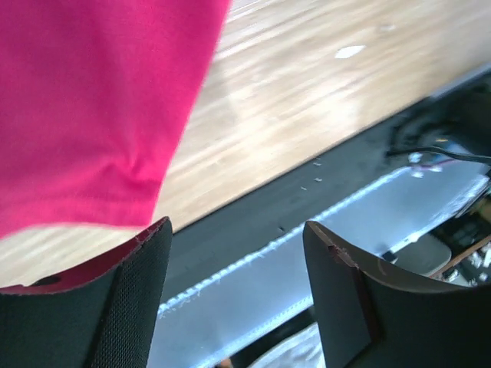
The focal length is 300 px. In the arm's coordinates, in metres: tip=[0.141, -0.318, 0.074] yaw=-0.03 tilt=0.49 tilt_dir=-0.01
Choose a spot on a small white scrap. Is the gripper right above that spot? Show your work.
Small white scrap: pixel (348, 51)
Where the gripper would land: (189, 142)
Gap right in the image ≈ 0.114 m
Gap up in the image ≈ 0.034 m
Image right, in the arm's axes = (cos(yaw), sin(yaw)) = (cos(-0.03), sin(-0.03)) = (1.000, -0.030)
Image up, in the arm's axes = (-sin(yaw), cos(yaw)) = (0.030, 1.000)
Move = gap right * image right + gap up * image up = 0.114 * (1.000, -0.030) + 0.034 * (0.030, 1.000) = (0.115, 0.031) m
Goal = tip + move = (0.141, -0.318) + (0.115, 0.031) = (0.256, -0.287) m
Length of the move = sqrt(0.115^2 + 0.031^2) = 0.119 m
Lined up (within 0.02 m)? 0.119 >= 0.02, so no
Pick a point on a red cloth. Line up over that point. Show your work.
Red cloth: pixel (101, 76)
Where the gripper would land: (189, 142)
Gap right in the image ≈ -0.035 m
Gap up in the image ≈ 0.055 m
Image right, in the arm's axes = (cos(yaw), sin(yaw)) = (cos(-0.03), sin(-0.03)) = (1.000, -0.030)
Image up, in the arm's axes = (-sin(yaw), cos(yaw)) = (0.030, 1.000)
Move = gap right * image right + gap up * image up = -0.035 * (1.000, -0.030) + 0.055 * (0.030, 1.000) = (-0.033, 0.056) m
Goal = tip + move = (0.141, -0.318) + (-0.033, 0.056) = (0.108, -0.262) m
Length of the move = sqrt((-0.033)^2 + 0.056^2) = 0.065 m
Lined up already (within 0.02 m)? 0.065 >= 0.02, so no
